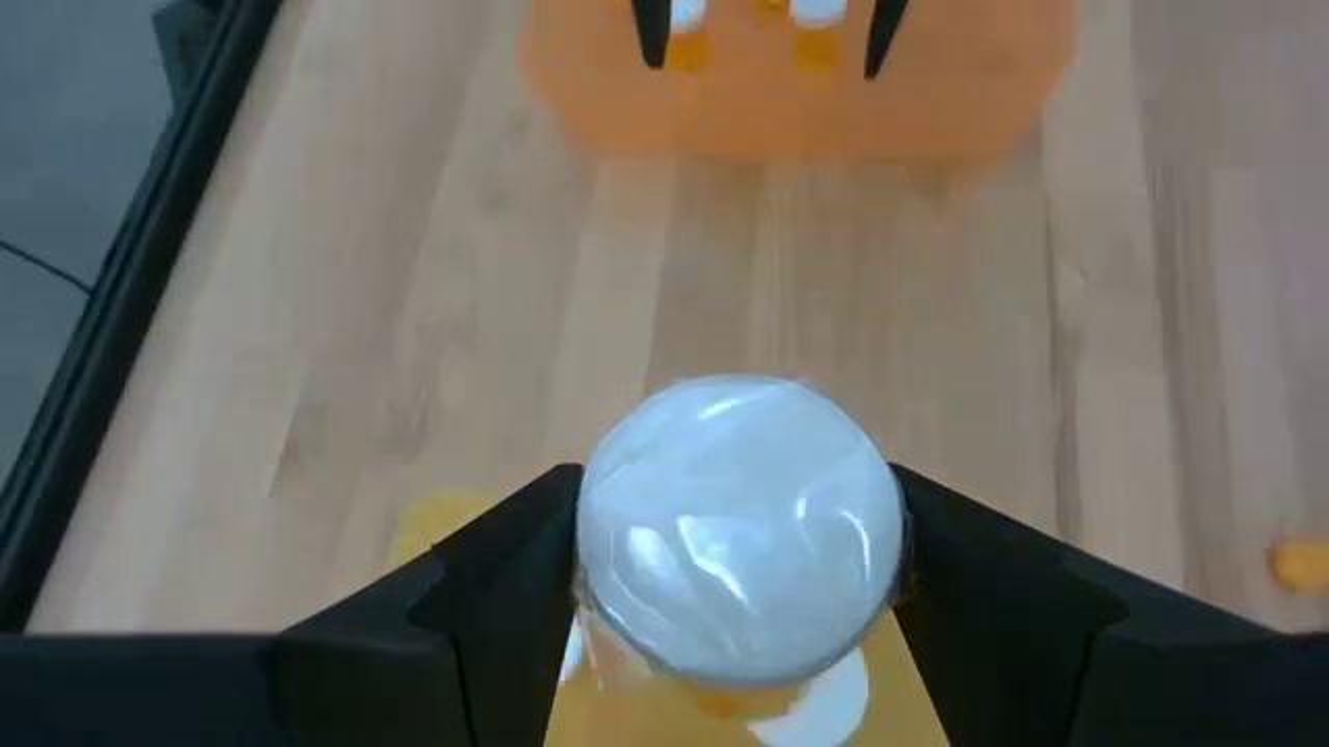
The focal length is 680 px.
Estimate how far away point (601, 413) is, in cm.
32.9
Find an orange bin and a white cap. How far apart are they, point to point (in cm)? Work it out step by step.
Orange bin: at (750, 102), depth ≈ 31.7 cm
White cap: at (740, 511), depth ≈ 9.0 cm
Difference in the image plane ≈ 15.1 cm
Depth difference = 31.7 − 9.0 = 22.7 cm
Straight-line distance = √(difference in the image plane² + depth difference²) = √(15.1² + 22.7²) = 27.3 cm
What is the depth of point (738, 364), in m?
0.33
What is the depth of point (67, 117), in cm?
167.7
